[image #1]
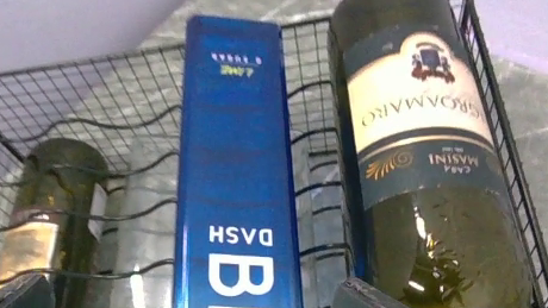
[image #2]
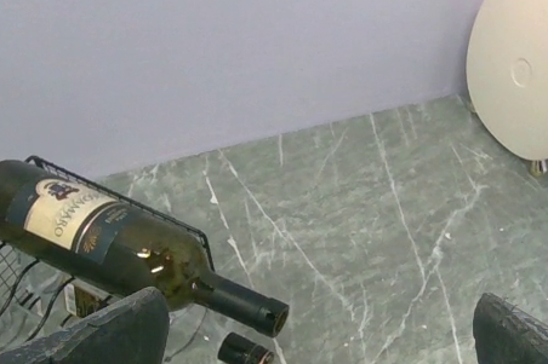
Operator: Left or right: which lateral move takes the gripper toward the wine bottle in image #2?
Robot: Left.
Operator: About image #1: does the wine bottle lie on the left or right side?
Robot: Right.
